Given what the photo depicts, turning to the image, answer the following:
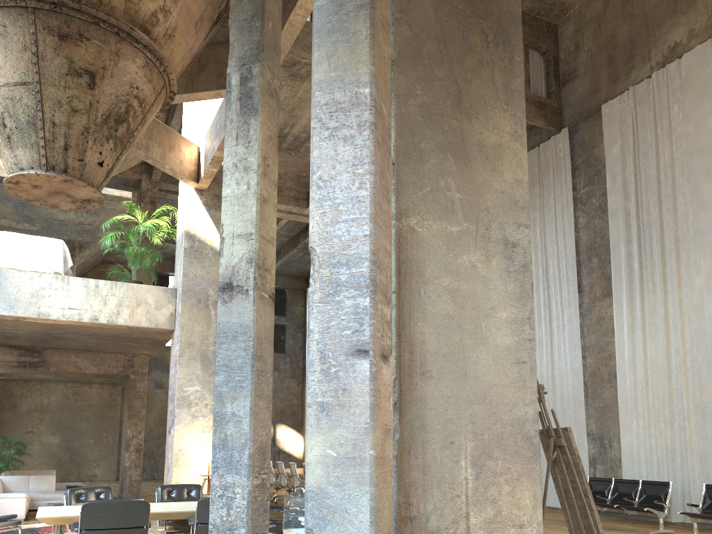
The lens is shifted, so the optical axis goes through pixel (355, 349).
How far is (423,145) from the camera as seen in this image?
12.9 ft

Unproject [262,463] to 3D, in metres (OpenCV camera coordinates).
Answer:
(-0.68, 0.82, 4.41)

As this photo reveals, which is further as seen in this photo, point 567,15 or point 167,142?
point 567,15

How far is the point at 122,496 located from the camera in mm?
15973

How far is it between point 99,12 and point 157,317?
5.75m

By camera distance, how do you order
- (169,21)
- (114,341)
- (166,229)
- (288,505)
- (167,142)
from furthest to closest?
(288,505) > (114,341) > (166,229) > (167,142) > (169,21)

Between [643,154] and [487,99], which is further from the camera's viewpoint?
[643,154]

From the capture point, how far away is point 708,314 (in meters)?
10.6

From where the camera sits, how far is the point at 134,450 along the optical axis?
16.1m

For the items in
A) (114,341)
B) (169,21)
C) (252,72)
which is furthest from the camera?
(114,341)

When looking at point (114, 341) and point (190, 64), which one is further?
point (114, 341)

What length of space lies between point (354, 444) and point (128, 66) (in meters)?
4.40

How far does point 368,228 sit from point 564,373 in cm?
1181

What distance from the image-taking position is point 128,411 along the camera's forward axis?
53.2 feet

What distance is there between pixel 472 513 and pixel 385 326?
149 cm

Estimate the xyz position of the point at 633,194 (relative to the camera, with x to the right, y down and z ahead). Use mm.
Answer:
(5550, -3103, 12209)

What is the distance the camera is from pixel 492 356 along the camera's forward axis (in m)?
3.95

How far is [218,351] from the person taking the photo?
4467 millimetres

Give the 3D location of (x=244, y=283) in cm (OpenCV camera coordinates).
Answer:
(-82, -49, 448)

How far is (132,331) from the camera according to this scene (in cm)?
1328

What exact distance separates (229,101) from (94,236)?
34.9 ft

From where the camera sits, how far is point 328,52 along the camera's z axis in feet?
9.83

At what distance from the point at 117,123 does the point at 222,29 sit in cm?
267
